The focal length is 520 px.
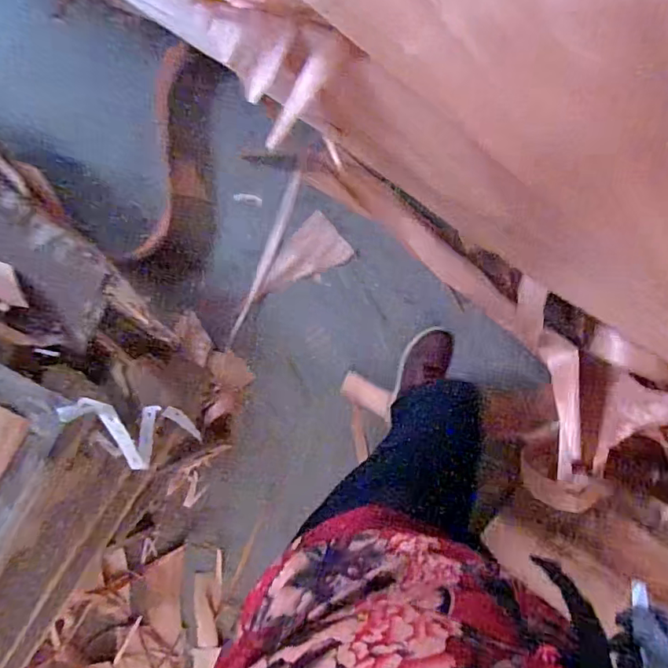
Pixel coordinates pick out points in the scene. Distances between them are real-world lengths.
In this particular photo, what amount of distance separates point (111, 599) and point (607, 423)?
1152mm

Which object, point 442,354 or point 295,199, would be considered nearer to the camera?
point 442,354

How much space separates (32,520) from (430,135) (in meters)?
0.850

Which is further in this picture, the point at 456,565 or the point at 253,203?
the point at 253,203

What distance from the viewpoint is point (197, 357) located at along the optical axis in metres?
1.208

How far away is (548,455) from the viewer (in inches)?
40.17

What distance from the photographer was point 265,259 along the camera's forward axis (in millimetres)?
1216

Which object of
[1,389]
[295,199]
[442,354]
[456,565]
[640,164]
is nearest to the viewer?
[456,565]

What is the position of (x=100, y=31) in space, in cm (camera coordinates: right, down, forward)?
(-57.2, -74.1, 130.7)

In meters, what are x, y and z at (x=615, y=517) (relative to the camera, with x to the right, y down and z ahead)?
(0.497, 0.324, 0.890)

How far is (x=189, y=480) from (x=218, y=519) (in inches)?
4.52

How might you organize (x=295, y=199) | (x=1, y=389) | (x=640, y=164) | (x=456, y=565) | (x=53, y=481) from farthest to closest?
1. (x=295, y=199)
2. (x=640, y=164)
3. (x=53, y=481)
4. (x=1, y=389)
5. (x=456, y=565)

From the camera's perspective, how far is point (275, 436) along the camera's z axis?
1.214 metres

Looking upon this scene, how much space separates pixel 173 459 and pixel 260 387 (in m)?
0.255

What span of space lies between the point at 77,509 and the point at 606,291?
3.029 feet

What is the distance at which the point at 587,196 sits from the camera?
914 millimetres

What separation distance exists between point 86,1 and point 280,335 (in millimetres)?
916

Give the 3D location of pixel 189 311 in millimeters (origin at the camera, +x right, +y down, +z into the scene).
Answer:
(-339, -51, 1242)

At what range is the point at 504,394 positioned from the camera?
1114 millimetres

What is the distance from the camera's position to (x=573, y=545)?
0.918m

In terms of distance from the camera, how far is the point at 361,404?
1173 mm

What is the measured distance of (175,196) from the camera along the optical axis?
1210 mm

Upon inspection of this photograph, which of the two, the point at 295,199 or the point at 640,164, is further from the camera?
the point at 295,199
